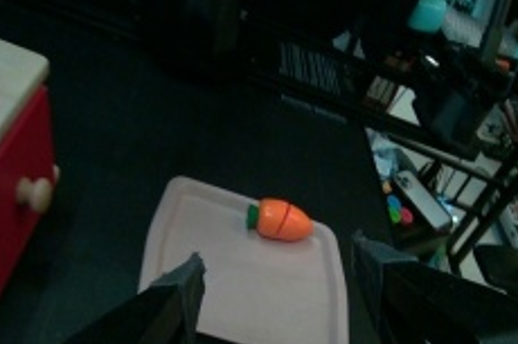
(1) distance camera the toy carrot
Solution: 437 millimetres.
(2) Actual length of the toy carrot, please.
Solution: 79 millimetres.
(3) For this image, determine the depth of the pink tray.
Solution: 384 millimetres.
(4) how far away is the toy carrot at column 278, row 216 from the pink tray at column 233, row 302
Solution: 100 millimetres.
